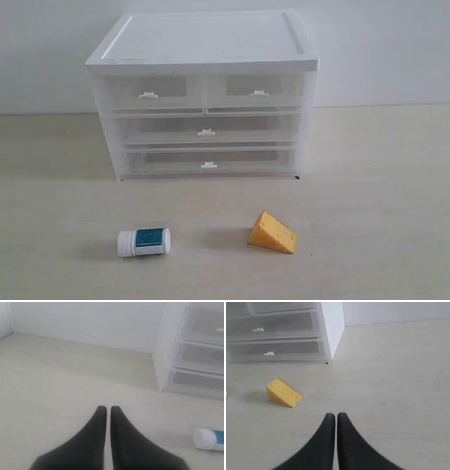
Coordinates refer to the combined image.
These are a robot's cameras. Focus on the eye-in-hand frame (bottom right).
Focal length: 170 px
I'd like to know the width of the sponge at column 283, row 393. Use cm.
4.6 cm
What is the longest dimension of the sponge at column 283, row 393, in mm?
69 mm
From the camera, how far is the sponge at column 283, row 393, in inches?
14.3 in
